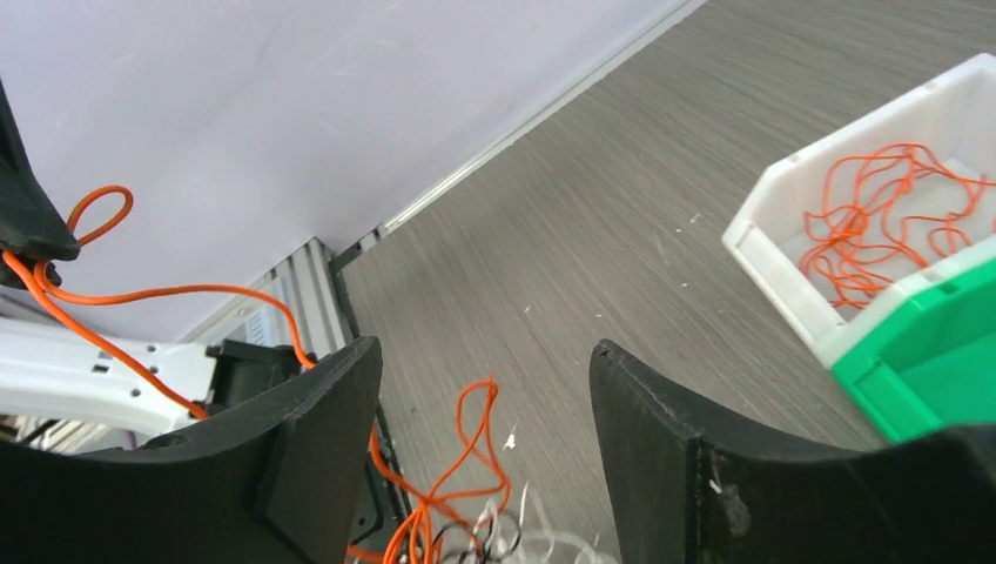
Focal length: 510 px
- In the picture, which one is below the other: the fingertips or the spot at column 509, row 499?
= the spot at column 509, row 499
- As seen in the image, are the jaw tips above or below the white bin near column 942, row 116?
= below
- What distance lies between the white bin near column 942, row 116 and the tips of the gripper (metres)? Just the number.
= 0.365
